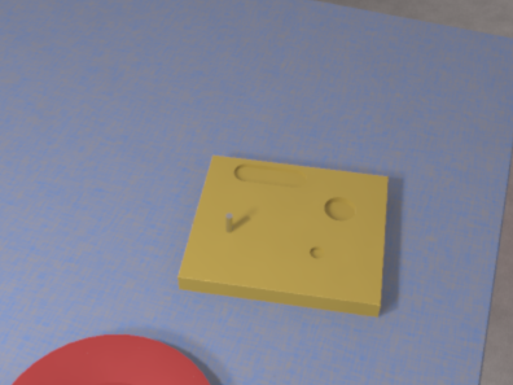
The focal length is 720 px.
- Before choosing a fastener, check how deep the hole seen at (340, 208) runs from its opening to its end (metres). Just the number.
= 0.007
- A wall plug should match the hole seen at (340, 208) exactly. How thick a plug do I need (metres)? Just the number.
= 0.030
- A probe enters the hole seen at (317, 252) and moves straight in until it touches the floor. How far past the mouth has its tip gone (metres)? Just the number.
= 0.004
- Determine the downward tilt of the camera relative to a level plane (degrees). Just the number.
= 46
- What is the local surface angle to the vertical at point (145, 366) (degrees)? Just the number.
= 74
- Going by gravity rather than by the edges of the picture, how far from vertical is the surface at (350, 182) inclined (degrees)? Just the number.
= 90
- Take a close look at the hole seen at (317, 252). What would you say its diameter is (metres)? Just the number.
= 0.014
